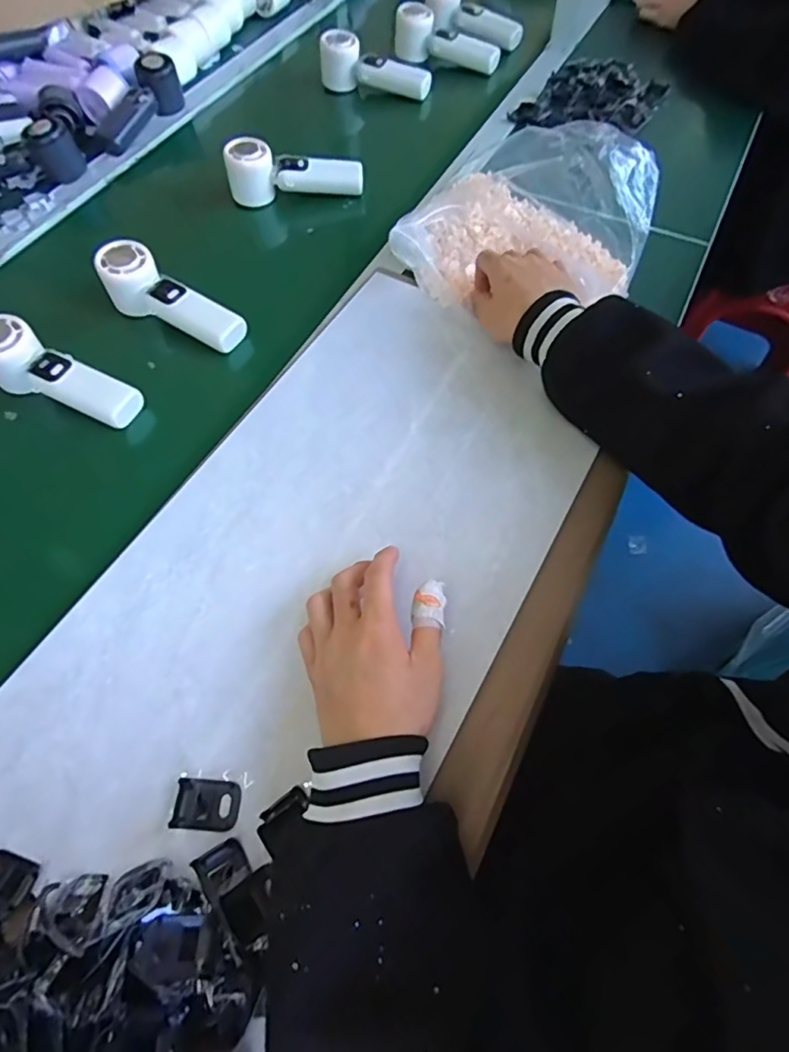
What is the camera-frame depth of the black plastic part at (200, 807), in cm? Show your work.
Edge pixels: (174, 804), (240, 804)
Real size across the view ≈ 4.4 cm
Apparent size = 240 - 174 = 66 px
Focal length ≈ 540 px
Depth = focal length * real size / apparent size = 540 * 4.4 / 66 = 36.0 cm
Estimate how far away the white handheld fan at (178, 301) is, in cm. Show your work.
Edge pixels: (95, 251), (230, 351)
Real size across the view ≈ 17.6 cm
Apparent size = sqrt((230 - 95)^2 + (351 - 251)^2) = 168 px
Depth = focal length * real size / apparent size = 540 * 17.6 / 168 = 56.6 cm
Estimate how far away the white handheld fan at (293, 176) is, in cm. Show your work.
Edge pixels: (225, 172), (363, 172)
Real size across the view ≈ 17.3 cm
Apparent size = 363 - 225 = 138 px
Depth = focal length * real size / apparent size = 540 * 17.3 / 138 = 67.7 cm
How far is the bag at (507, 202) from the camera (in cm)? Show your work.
Edge pixels: (392, 227), (651, 227)
Real size across the view ≈ 27.7 cm
Apparent size = 651 - 392 = 259 px
Depth = focal length * real size / apparent size = 540 * 27.7 / 259 = 57.8 cm
